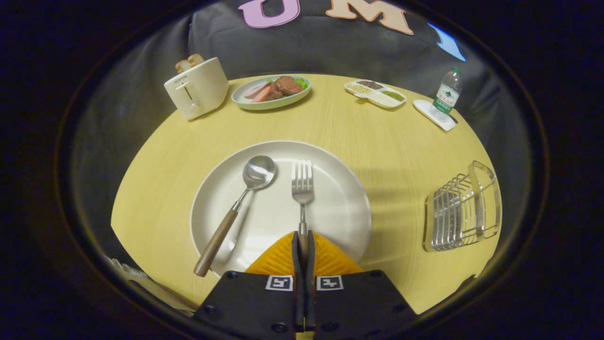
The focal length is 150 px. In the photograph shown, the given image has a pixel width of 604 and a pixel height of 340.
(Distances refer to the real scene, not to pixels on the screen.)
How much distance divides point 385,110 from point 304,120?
0.20 metres

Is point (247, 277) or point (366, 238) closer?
point (247, 277)

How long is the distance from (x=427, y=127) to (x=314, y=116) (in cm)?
28.5

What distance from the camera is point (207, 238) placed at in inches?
5.94

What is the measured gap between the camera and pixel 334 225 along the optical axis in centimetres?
17.0

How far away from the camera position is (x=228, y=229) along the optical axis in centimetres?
14.2

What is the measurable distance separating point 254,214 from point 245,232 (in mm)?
30

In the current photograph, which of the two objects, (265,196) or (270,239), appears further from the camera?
(265,196)

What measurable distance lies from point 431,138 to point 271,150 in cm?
34.1

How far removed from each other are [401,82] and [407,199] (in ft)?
2.00

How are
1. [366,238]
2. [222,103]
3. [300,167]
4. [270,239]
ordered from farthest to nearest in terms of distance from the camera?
1. [222,103]
2. [300,167]
3. [270,239]
4. [366,238]

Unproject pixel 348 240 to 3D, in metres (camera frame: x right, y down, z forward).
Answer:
(0.049, 0.081, 0.153)

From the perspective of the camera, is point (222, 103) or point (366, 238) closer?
point (366, 238)

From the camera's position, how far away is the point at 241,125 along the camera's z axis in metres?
0.29

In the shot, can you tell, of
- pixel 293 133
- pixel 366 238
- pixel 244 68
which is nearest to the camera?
pixel 366 238

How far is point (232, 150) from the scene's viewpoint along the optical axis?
0.26 m

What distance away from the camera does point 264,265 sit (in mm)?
85

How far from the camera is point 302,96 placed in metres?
0.31

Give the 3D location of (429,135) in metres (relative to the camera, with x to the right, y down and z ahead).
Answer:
(0.286, -0.106, 0.257)

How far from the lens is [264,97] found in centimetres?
29.7

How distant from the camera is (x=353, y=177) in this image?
179mm

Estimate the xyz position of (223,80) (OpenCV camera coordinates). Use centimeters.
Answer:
(-26.7, -35.9, 36.0)

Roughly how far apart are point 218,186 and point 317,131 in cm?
19.5
